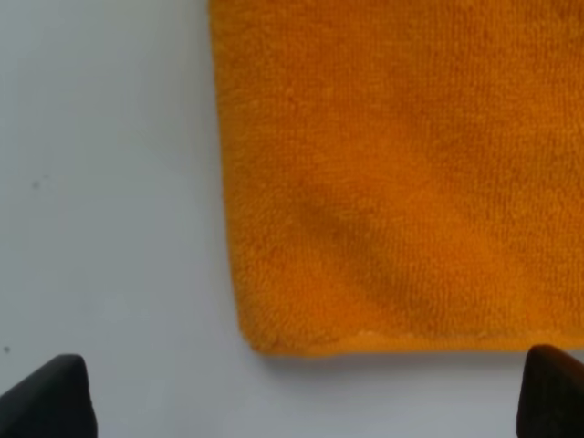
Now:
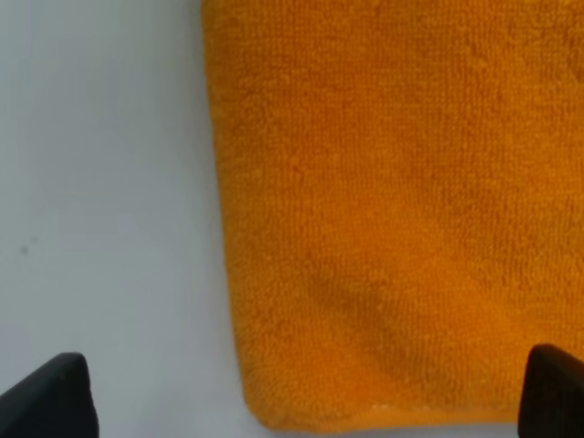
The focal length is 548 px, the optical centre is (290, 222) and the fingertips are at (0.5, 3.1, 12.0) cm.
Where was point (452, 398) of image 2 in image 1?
[434, 325]
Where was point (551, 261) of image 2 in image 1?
[534, 195]
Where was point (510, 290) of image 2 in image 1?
[493, 224]
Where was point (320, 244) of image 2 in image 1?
[312, 172]
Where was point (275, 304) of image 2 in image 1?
[268, 231]
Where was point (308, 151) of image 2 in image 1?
[303, 84]
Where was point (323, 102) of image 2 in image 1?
[318, 37]
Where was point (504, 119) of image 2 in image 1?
[490, 56]
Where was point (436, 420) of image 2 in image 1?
[419, 346]
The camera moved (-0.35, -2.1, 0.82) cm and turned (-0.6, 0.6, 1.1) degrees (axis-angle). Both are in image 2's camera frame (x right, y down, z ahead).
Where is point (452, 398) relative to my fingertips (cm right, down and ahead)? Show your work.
Same point in image 1: (434, 325)
Lens distortion: small
Corrected for the turn = (434, 325) rotated by (0.6, -0.6, -1.1) degrees = (430, 316)
Disparity in y = 316 - 398 = -82 px
Pixels from centre = 316 - 222 = 94 px
Depth = (focal length · move down - pixels from centre · move ahead) / disparity = (548 · (-2.1) - 94 · 0.82) / (-82) = (-1150.8 - 77.08) / (-82) = -1227.88 / (-82) = 15.0 cm
Right of the camera = (x - centre x) · depth / focal length = (452 - 290) · 15.0 / 548 = 4.4 cm
Down from the camera = (y - centre y) · depth / focal length = (398 - 222) · 15.0 / 548 = 4.8 cm
Offset = (right, down, depth) - fingertips = (4.4, 4.8, 15.0) - (0.5, 3.1, 12.0) = (3.9, 1.7, 3.0) cm
Between the fingers? no
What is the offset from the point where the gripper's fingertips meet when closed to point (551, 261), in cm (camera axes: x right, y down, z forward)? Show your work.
Same point in image 1: (534, 195)
Lens distortion: small
Corrected for the turn = (534, 195) rotated by (0.6, -0.6, -1.1) degrees = (527, 185)
Disparity in y = 185 - 261 = -76 px
Pixels from centre = 185 - 222 = -37 px
Depth = (focal length · move down - pixels from centre · move ahead) / disparity = (548 · (-2.1) - (-37) · 0.82) / (-76) = (-1150.8 - (-30.34)) / (-76) = -1120.46 / (-76) = 14.7 cm
Right of the camera = (x - centre x) · depth / focal length = (551 - 290) · 14.7 / 548 = 7.0 cm
Down from the camera = (y - centre y) · depth / focal length = (261 - 222) · 14.7 / 548 = 1.0 cm
Offset = (right, down, depth) - fingertips = (7.0, 1.0, 14.7) - (0.5, 3.1, 12.0) = (6.5, -2.1, 2.7) cm
Between the fingers? no
